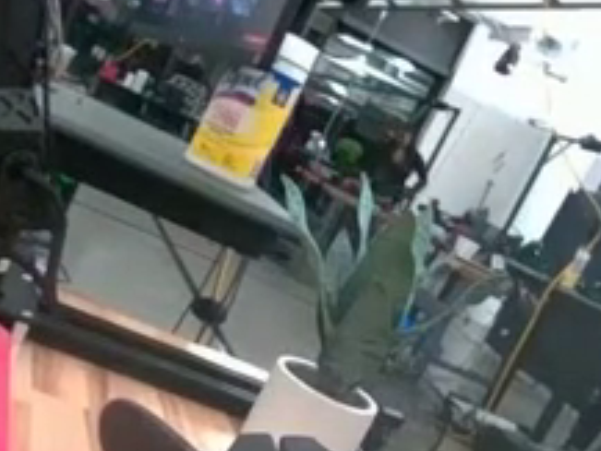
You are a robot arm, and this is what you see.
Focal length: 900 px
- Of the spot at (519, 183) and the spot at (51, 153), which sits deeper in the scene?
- The spot at (519, 183).
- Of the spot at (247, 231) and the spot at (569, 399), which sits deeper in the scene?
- The spot at (569, 399).
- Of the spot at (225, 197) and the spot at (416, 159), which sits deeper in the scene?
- The spot at (416, 159).
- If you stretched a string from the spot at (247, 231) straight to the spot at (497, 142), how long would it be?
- 418cm.
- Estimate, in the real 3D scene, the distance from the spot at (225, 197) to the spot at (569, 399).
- 400cm.
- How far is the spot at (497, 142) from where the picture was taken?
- 516cm.
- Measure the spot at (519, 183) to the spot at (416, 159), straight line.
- 57cm.
